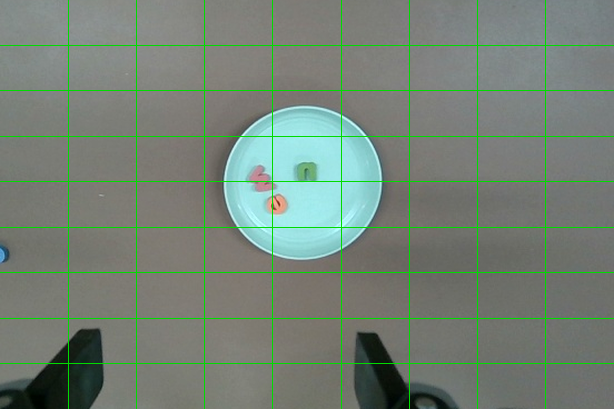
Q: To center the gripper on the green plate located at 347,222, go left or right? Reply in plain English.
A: The side of the gripper that the green plate located at 347,222 is on is the right.
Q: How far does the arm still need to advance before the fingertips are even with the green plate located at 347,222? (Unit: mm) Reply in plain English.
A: The forward offset of the green plate located at 347,222 from the gripper's fingertips along the approach axis is 398 millimeters.
